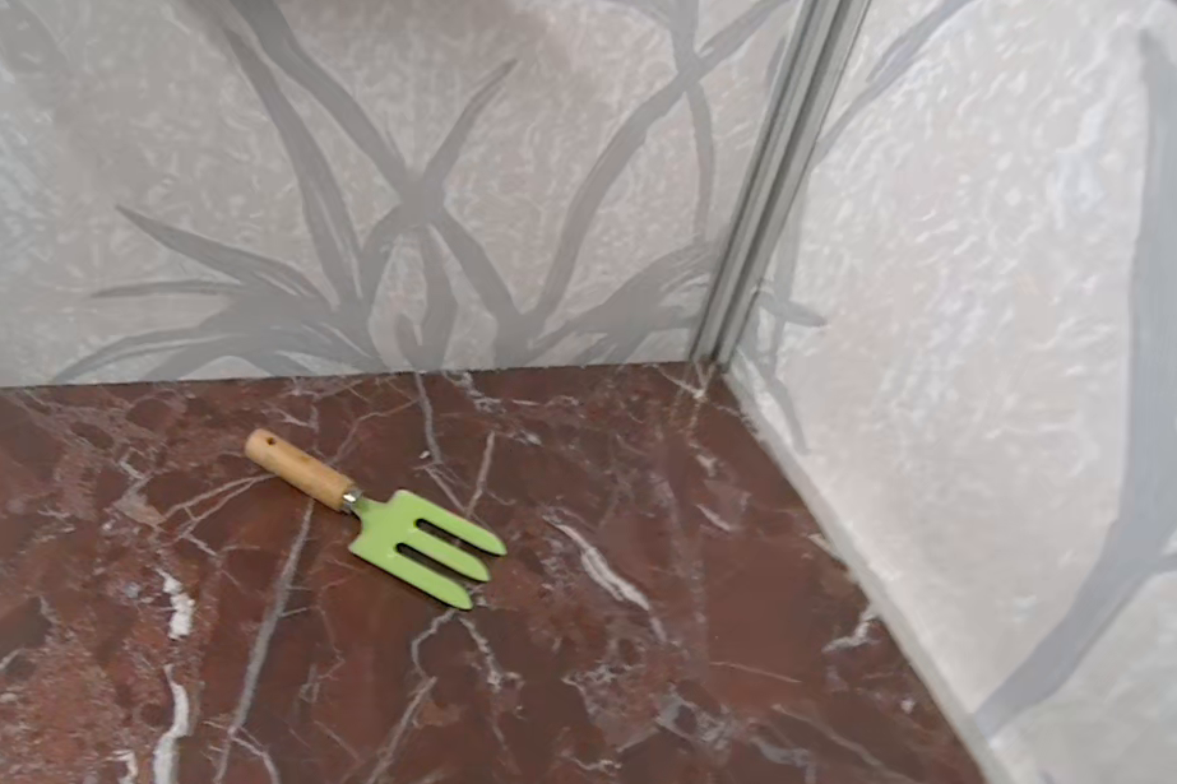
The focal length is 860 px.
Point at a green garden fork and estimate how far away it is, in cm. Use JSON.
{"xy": [398, 543], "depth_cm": 58.1}
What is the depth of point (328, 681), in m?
0.508
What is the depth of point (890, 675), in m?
0.568
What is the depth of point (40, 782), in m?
0.444
